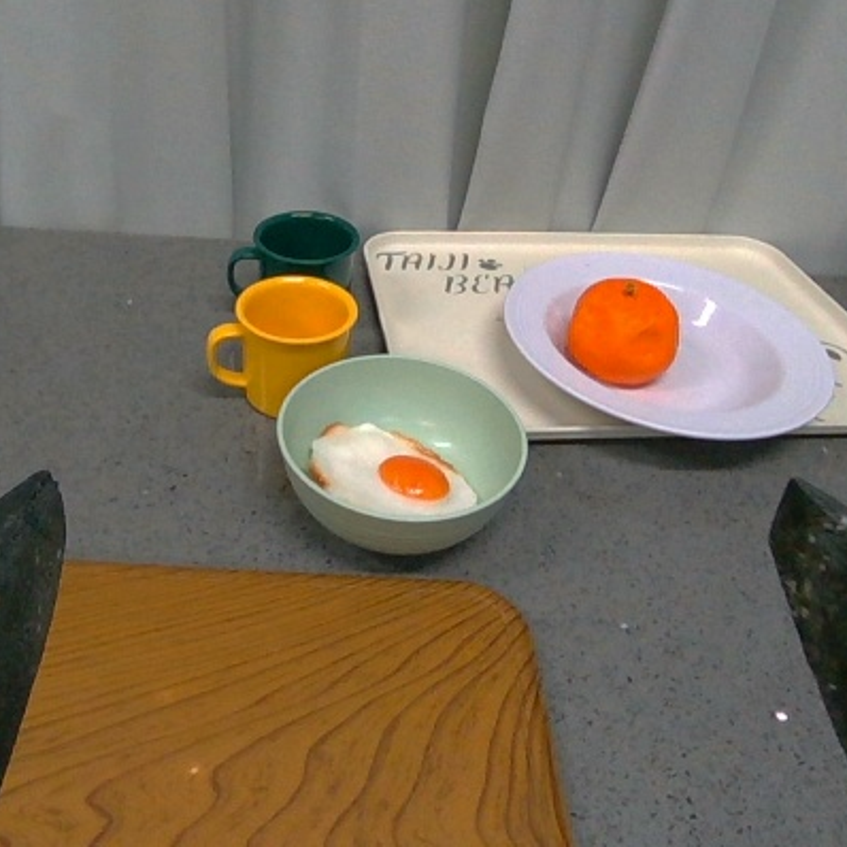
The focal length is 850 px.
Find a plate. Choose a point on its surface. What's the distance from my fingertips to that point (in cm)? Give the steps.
Where the fingertips would meet: at (418, 503), depth ~ 10.2 cm
Plate: at (752, 377), depth ~ 60.8 cm
Forward = object depth - fingertip depth = 60.8 - 10.2 = 50.6 cm
Right of the fingertips ~ 29.2 cm
Down from the fingertips ~ 0.2 cm
Straight-line distance = sqrt(forward**2 + right**2 + down**2) = sqrt(50.6**2 + 29.2**2 + 0.2**2) = 58.4 cm
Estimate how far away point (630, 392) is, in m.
0.587
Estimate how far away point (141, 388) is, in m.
0.566
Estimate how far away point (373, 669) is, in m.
0.383
